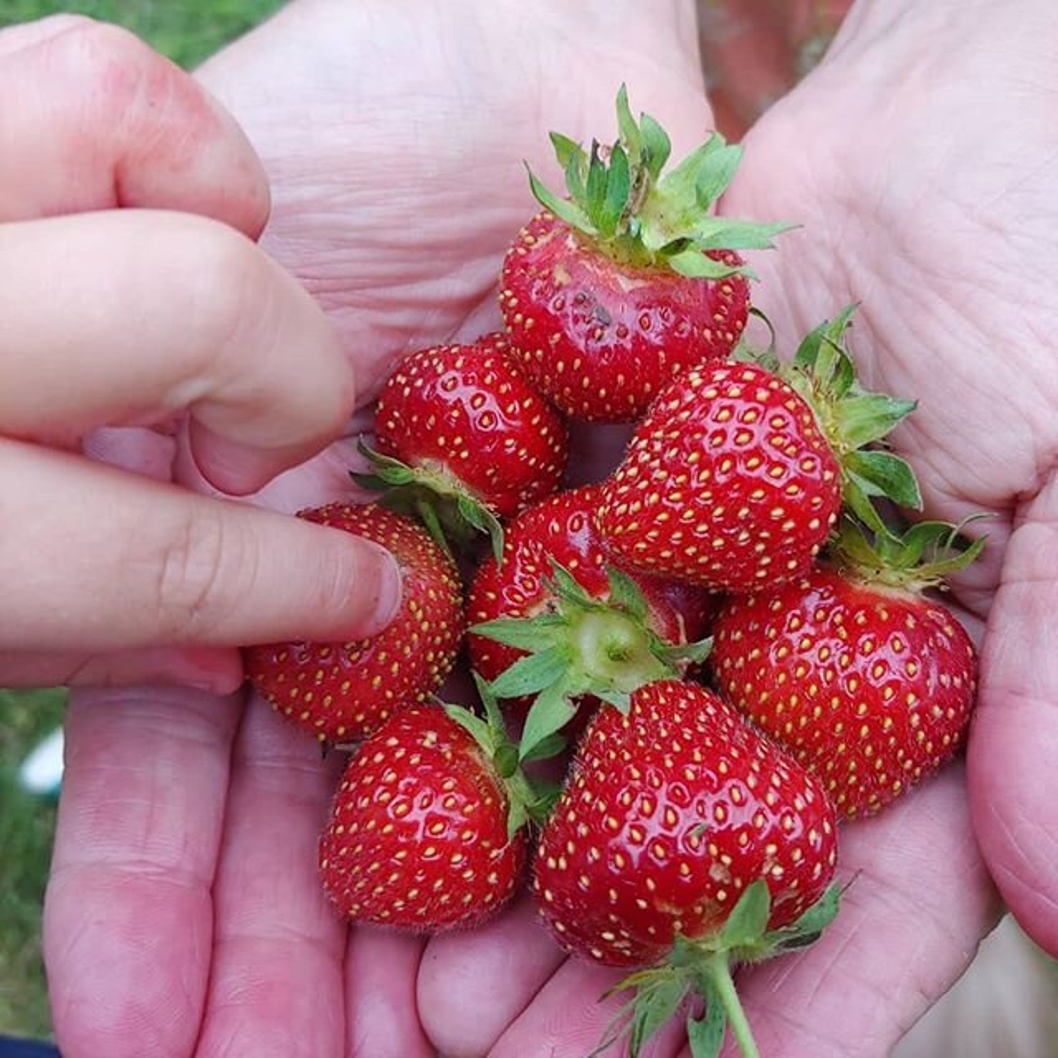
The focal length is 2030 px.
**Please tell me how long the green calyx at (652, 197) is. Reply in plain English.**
Best guess, 3.1cm.

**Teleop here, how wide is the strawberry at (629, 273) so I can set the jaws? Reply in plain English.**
Approximately 2.9cm.

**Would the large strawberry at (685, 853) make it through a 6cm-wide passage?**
Yes.

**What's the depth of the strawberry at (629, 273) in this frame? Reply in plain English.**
Its depth is about 24.7cm.

